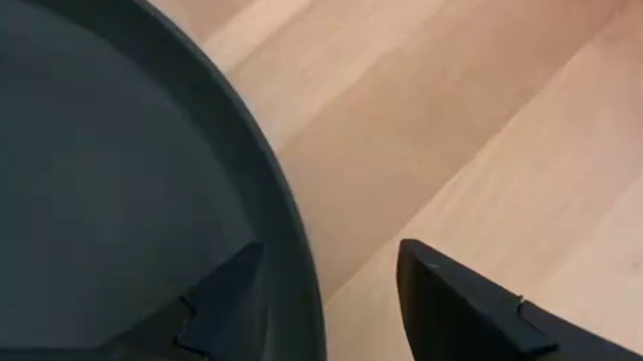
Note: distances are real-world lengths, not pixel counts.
What's the length of the vector from point (x=79, y=186) to point (x=393, y=356)? Round it.
roughly 0.12 m
Distance of point (x=393, y=356) from the lens? Round it.
roughly 0.15 m
Measure the straight-line distance from point (x=89, y=106) to point (x=419, y=129). Round it.
roughly 0.11 m
If I'm looking through this camera, how far away is point (x=419, y=129)? Round it.
roughly 0.17 m
Let me know the depth of point (x=89, y=106). Round it.
roughly 0.14 m
